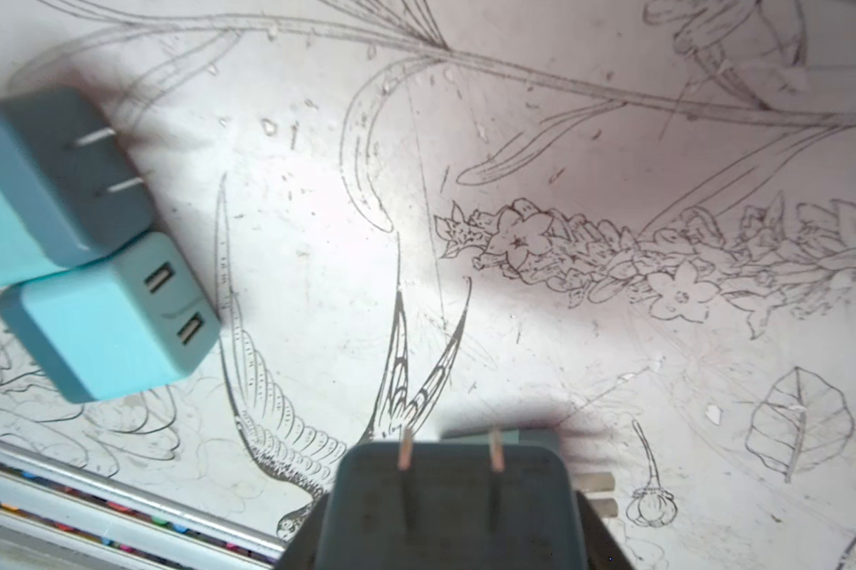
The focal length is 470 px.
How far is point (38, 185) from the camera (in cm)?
11.6
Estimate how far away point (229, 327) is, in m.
0.164
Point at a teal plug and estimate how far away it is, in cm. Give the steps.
Pixel: (118, 322)
Opposite edges: (88, 264), (137, 391)
Size in the image = sqrt((137 - 88)^2 + (391 - 264)^2) = 136 px
Real size ≈ 3.9 cm
Distance = focal length * real size / size in the image = 470 * 3.9 / 136 = 13.5 cm
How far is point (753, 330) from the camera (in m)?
0.146
